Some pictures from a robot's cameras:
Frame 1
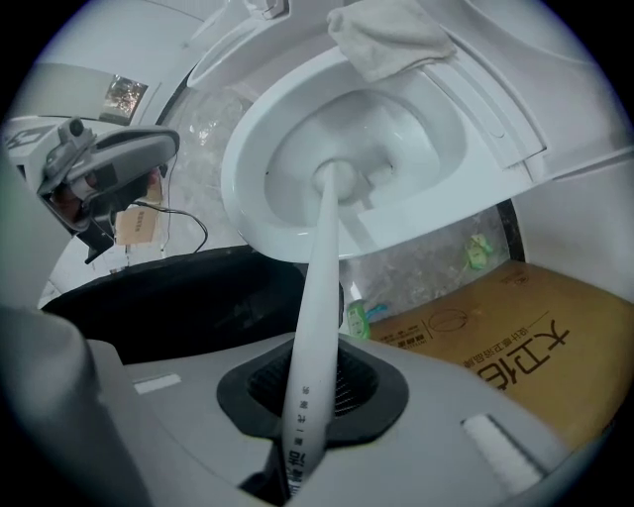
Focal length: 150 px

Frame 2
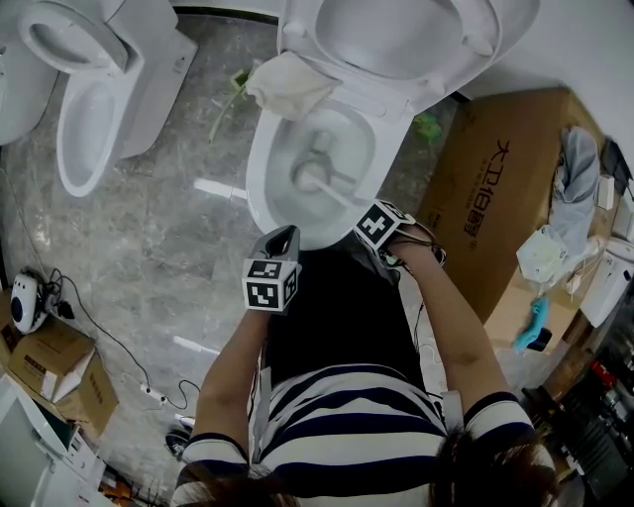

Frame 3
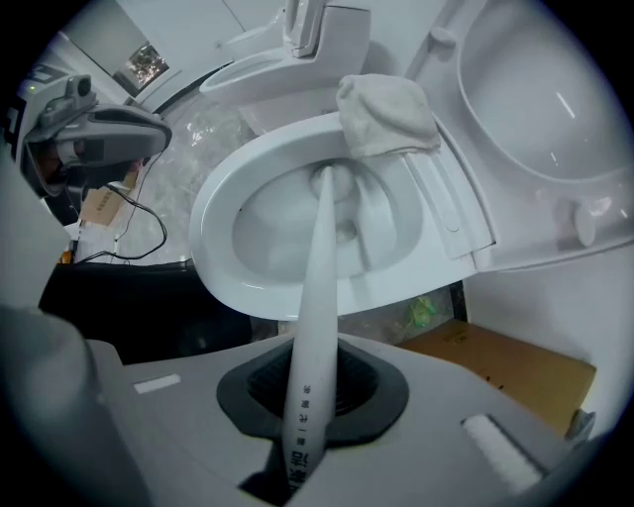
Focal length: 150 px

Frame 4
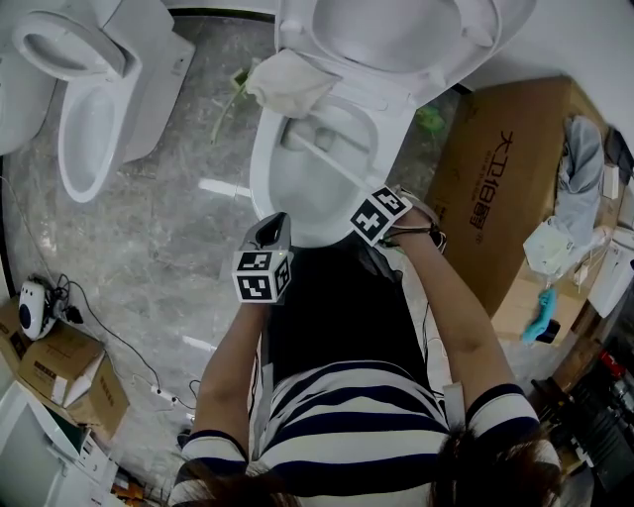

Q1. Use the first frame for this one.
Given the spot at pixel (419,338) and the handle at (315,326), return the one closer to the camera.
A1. handle at (315,326)

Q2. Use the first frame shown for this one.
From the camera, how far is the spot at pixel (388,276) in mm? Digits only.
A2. 571

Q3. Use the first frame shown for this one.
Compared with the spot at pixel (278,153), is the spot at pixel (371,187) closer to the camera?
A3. No.

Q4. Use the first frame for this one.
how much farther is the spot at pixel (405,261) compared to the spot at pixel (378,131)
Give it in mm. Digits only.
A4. 254

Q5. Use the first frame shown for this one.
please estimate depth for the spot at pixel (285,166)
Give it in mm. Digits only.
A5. 318

